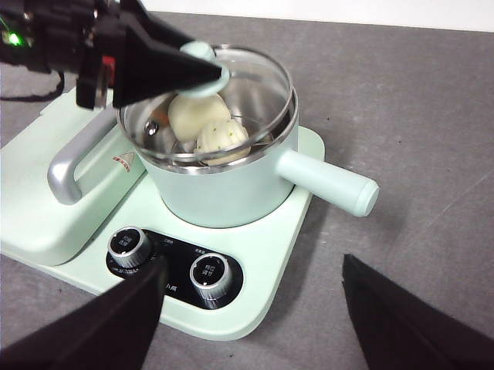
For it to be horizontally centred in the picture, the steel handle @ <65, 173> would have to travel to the right.
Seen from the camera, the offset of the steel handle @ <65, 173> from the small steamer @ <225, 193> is 15 cm to the left, 2 cm up and 2 cm forward.
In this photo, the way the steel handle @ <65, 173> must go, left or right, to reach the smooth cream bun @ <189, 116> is right.
